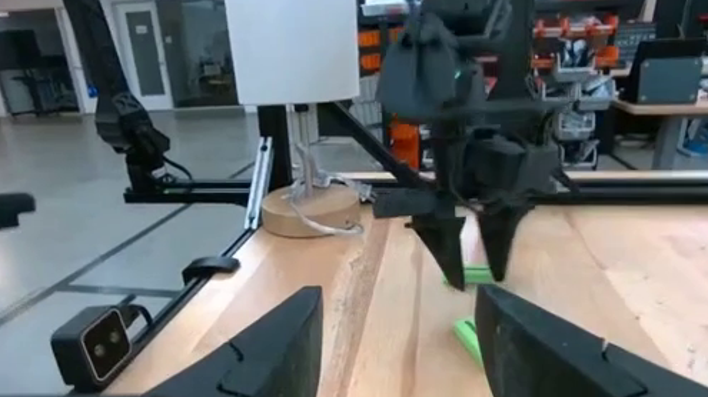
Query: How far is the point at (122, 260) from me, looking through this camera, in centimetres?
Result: 259.4
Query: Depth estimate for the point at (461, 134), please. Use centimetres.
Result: 39.1
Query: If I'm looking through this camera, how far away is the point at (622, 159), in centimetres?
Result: 328.6
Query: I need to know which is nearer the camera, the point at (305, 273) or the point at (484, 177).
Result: point at (484, 177)
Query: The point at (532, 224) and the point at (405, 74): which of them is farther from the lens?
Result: point at (532, 224)
